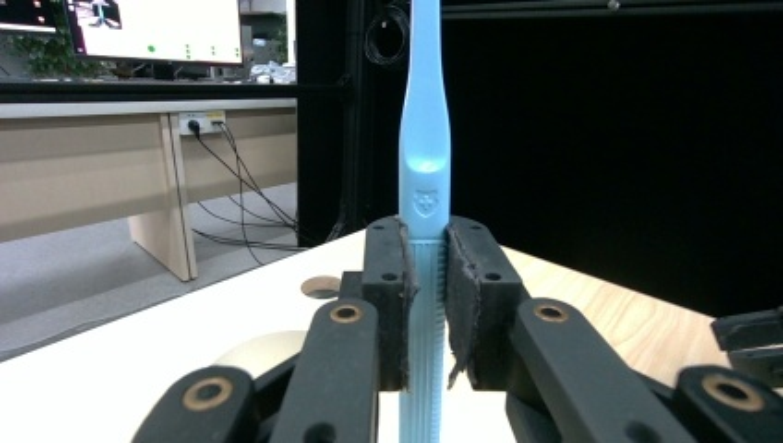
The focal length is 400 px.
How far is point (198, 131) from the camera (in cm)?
145.5
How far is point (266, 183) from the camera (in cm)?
175.4
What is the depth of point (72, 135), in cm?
120.8
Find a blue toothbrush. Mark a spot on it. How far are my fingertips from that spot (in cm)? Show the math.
Where the fingertips would meet: at (425, 248), depth ~ 11.4 cm
Blue toothbrush: at (425, 137), depth ~ 9.5 cm
Forward = object depth - fingertip depth = 9.5 - 11.4 = -1.9 cm
Right of the fingertips ~ -0.2 cm
Down from the fingertips ~ -2.7 cm
Straight-line distance = sqrt(forward**2 + right**2 + down**2) = sqrt((-1.9)**2 + (-0.2)**2 + (-2.7)**2) = 3.3 cm
